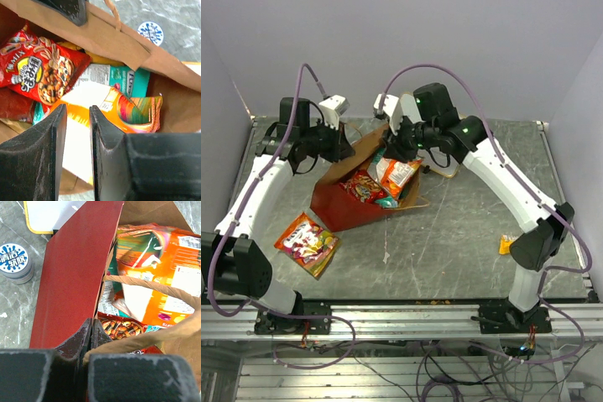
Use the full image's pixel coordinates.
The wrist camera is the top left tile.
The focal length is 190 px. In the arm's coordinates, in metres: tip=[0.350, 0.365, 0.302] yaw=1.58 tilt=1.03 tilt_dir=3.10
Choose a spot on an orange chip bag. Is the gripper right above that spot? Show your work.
Orange chip bag: pixel (133, 110)
Spot straight below the gripper: (76, 108)
Offset right in the image ≈ 0.065 m
Offset up in the image ≈ -0.003 m
Image right, in the arm's axes = (cos(yaw), sin(yaw)) = (cos(1.58), sin(1.58)) = (-0.009, 1.000)
Image up, in the arm's axes = (-sin(yaw), cos(yaw)) = (-1.000, -0.009)
Move = offset right × image right + offset up × image up = 0.065 × (-0.009, 1.000) + (-0.003) × (-1.000, -0.009) = (0.002, 0.065) m
Goal = tip + move = (0.350, 0.365) + (0.002, 0.065) = (0.352, 0.430) m
Distance to move = √(0.002² + 0.065²) = 0.065 m
Lined up (within 0.02 m)? 0.065 ≥ 0.02, so no
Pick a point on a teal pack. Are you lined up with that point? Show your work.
Teal pack: pixel (120, 78)
Spot straight below the gripper: (76, 108)
Offset right in the image ≈ 0.069 m
Offset up in the image ≈ 0.046 m
Image right, in the arm's axes = (cos(yaw), sin(yaw)) = (cos(1.58), sin(1.58)) = (-0.009, 1.000)
Image up, in the arm's axes = (-sin(yaw), cos(yaw)) = (-1.000, -0.009)
Move = offset right × image right + offset up × image up = 0.069 × (-0.009, 1.000) + 0.046 × (-1.000, -0.009) = (-0.047, 0.069) m
Goal = tip + move = (0.350, 0.365) + (-0.047, 0.069) = (0.303, 0.434) m
Distance to move = √((-0.047)² + 0.069²) = 0.083 m
Lined up (within 0.02 m)? 0.083 ≥ 0.02, so no
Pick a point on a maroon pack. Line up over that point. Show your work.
Maroon pack: pixel (6, 105)
Spot straight below the gripper: (76, 108)
Offset right in the image ≈ -0.095 m
Offset up in the image ≈ 0.003 m
Image right, in the arm's axes = (cos(yaw), sin(yaw)) = (cos(1.58), sin(1.58)) = (-0.009, 1.000)
Image up, in the arm's axes = (-sin(yaw), cos(yaw)) = (-1.000, -0.009)
Move = offset right × image right + offset up × image up = -0.095 × (-0.009, 1.000) + 0.003 × (-1.000, -0.009) = (-0.002, -0.095) m
Goal = tip + move = (0.350, 0.365) + (-0.002, -0.095) = (0.348, 0.270) m
Distance to move = √((-0.002)² + (-0.095)²) = 0.095 m
Lined up to begin with (within 0.02 m)? 0.095 ≥ 0.02, so no
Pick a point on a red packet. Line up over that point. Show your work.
Red packet: pixel (31, 73)
Spot straight below the gripper: (76, 108)
Offset right in the image ≈ -0.061 m
Offset up in the image ≈ 0.046 m
Image right, in the arm's axes = (cos(yaw), sin(yaw)) = (cos(1.58), sin(1.58)) = (-0.009, 1.000)
Image up, in the arm's axes = (-sin(yaw), cos(yaw)) = (-1.000, -0.009)
Move = offset right × image right + offset up × image up = -0.061 × (-0.009, 1.000) + 0.046 × (-1.000, -0.009) = (-0.045, -0.061) m
Goal = tip + move = (0.350, 0.365) + (-0.045, -0.061) = (0.305, 0.304) m
Distance to move = √((-0.045)² + (-0.061)²) = 0.076 m
Lined up to begin with (within 0.02 m)? 0.076 ≥ 0.02, so no
